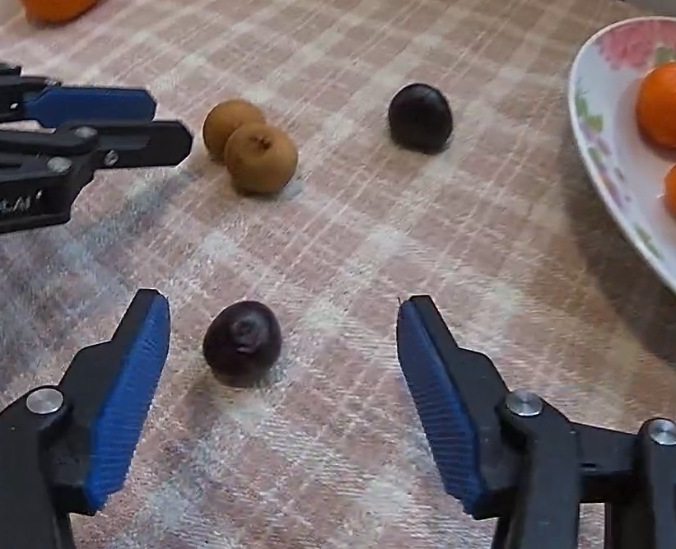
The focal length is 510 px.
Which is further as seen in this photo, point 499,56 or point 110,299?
point 499,56

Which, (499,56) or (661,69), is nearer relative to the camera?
(661,69)

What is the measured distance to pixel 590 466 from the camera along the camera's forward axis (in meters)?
0.07

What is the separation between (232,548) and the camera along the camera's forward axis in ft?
0.43

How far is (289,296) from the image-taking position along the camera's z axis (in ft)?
0.57

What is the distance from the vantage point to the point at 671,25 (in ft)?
0.63

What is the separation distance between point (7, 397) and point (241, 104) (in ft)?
0.50

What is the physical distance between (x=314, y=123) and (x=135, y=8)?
18.0 cm

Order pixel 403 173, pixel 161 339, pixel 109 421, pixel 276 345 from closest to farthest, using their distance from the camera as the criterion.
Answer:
1. pixel 109 421
2. pixel 161 339
3. pixel 276 345
4. pixel 403 173

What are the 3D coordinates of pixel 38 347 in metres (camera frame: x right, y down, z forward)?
(-0.109, 0.032, 0.164)

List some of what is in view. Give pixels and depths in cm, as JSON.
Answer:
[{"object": "white flowered plate", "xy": [600, 141], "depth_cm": 16.6}, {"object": "dark plum", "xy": [419, 117], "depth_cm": 19.3}]

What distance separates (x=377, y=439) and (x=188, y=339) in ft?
0.23

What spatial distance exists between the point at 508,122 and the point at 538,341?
0.10 meters

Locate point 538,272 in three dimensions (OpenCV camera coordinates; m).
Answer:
(0.072, 0.002, 0.172)

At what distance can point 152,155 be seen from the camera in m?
0.18

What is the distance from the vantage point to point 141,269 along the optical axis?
0.18 m

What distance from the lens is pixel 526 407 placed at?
0.08 m

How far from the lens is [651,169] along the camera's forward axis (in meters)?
0.18
